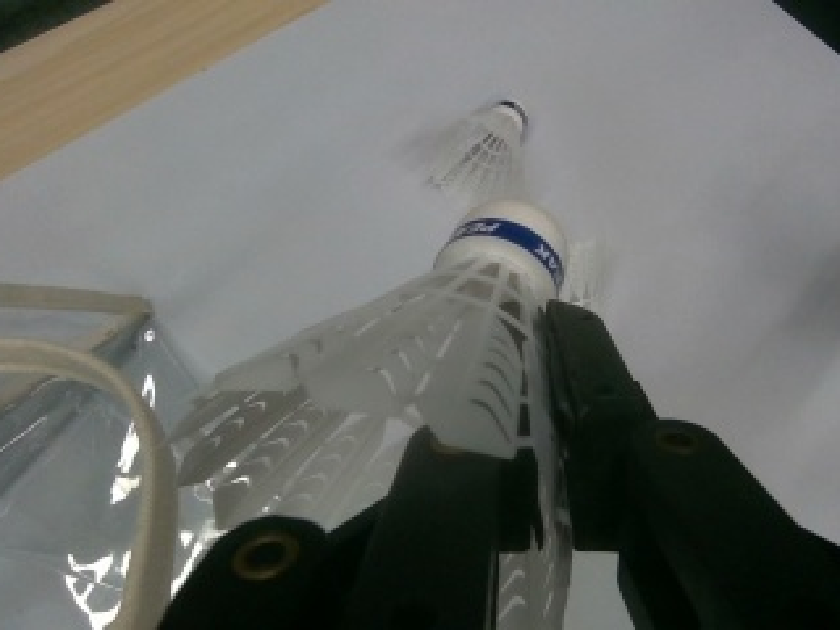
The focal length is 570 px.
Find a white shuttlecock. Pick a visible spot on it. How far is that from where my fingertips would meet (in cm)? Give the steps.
Where the fingertips would meet: at (527, 352), depth ≈ 11.4 cm
White shuttlecock: at (479, 164), depth ≈ 37.6 cm
Forward = object depth - fingertip depth = 37.6 - 11.4 = 26.2 cm
Right of the fingertips ≈ -0.9 cm
Down from the fingertips ≈ -10.7 cm
Total distance = √(forward² + right² + down²) = √(26.2² + (-0.9)² + (-10.7)²) = 28.3 cm
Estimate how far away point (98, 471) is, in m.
0.287
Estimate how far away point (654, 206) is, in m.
0.391
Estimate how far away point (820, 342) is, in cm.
37.5
